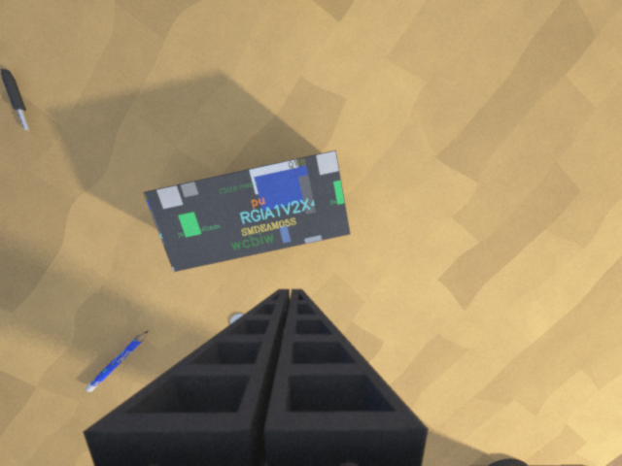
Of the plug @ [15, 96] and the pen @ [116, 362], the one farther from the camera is the pen.
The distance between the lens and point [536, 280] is 27 cm.
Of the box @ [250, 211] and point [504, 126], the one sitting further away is point [504, 126].
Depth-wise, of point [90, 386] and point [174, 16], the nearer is point [174, 16].
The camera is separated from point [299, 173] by 18 cm.
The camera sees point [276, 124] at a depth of 22 cm.
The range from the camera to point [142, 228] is 23 cm.
